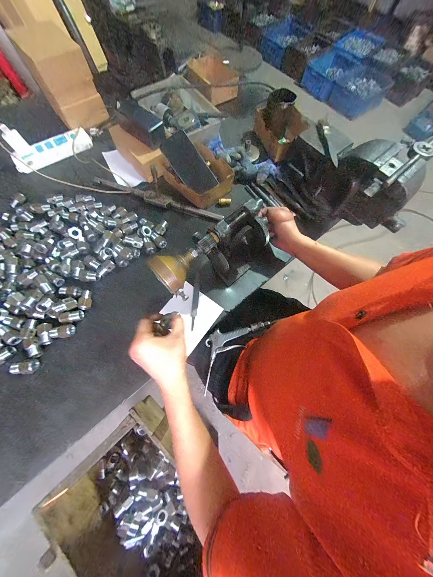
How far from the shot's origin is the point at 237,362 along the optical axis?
496 mm

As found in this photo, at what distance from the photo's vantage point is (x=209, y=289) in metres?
0.451

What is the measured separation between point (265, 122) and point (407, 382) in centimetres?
75.6

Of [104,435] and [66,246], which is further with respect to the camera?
[104,435]

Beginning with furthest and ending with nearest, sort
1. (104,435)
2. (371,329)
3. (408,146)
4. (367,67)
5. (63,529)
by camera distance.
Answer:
1. (367,67)
2. (104,435)
3. (408,146)
4. (63,529)
5. (371,329)

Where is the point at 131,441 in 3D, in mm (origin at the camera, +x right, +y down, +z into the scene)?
(-213, 382, 480)

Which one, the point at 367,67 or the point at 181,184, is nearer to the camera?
the point at 181,184

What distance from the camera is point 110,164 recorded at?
0.570 m

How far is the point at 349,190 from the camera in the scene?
0.475 meters

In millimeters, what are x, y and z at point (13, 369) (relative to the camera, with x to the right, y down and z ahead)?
(-386, 154, 365)

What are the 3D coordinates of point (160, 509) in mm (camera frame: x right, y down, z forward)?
(-114, 452, 394)

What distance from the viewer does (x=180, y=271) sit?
0.273m

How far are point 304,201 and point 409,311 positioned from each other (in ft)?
1.493

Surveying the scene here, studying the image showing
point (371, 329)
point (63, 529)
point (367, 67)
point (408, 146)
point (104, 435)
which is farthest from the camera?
point (367, 67)

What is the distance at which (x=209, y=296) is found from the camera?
1.462 feet

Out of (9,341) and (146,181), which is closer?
(9,341)

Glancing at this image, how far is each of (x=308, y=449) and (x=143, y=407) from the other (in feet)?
1.365

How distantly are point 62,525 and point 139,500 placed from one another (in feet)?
0.491

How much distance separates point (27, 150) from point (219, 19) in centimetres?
64.8

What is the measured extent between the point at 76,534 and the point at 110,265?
54.7 centimetres

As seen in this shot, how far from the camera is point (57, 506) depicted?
1.293ft

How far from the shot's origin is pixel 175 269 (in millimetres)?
266

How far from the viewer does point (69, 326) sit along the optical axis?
15.75 inches
